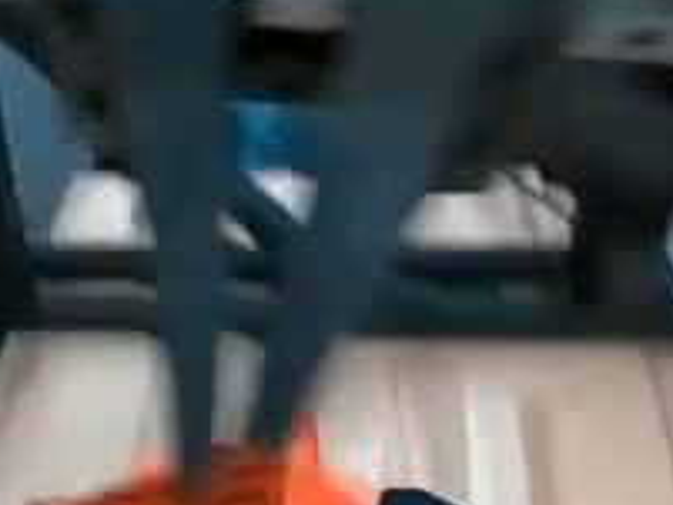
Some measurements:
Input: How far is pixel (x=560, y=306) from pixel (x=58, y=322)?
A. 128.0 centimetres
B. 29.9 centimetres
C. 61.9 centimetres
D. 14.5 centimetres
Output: B
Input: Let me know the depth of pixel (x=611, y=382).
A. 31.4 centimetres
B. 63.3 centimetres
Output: B
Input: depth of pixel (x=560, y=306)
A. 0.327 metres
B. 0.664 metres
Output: B
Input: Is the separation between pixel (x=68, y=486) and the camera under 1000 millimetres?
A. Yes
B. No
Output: A
